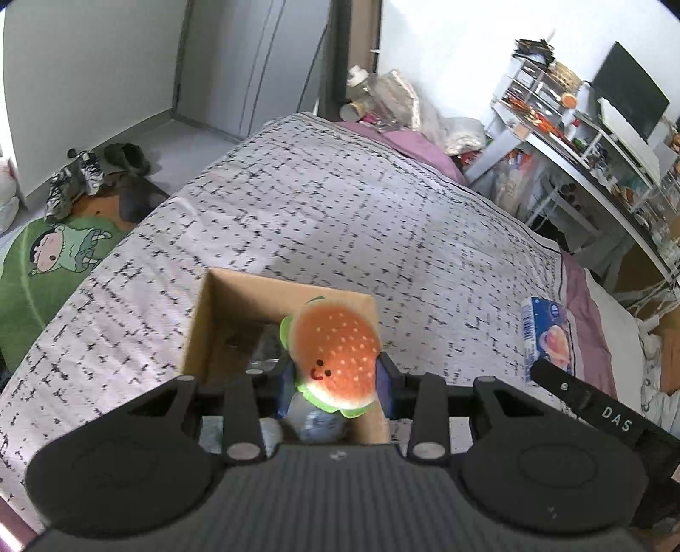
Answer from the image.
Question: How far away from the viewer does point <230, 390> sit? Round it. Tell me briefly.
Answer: Estimated at 8cm.

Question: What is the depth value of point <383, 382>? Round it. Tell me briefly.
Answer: 11cm from the camera.

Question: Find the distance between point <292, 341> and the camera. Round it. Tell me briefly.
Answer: Close to 13cm.

